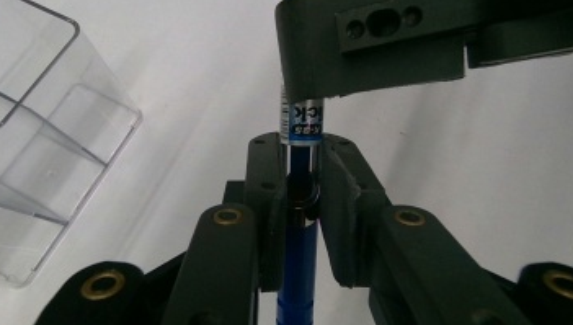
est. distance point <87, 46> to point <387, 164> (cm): 18
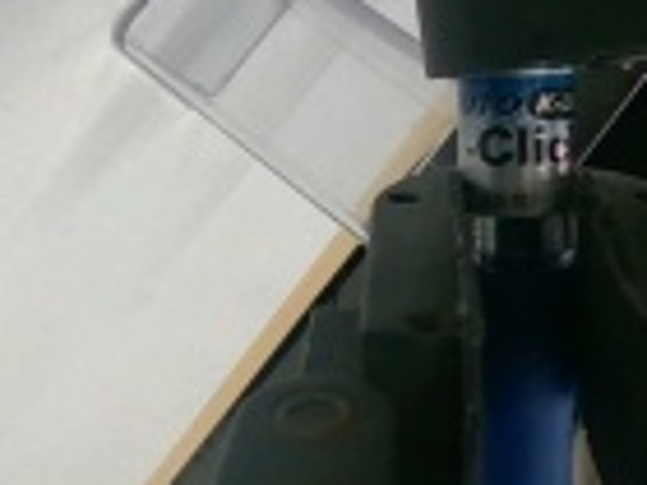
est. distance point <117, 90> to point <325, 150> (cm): 7
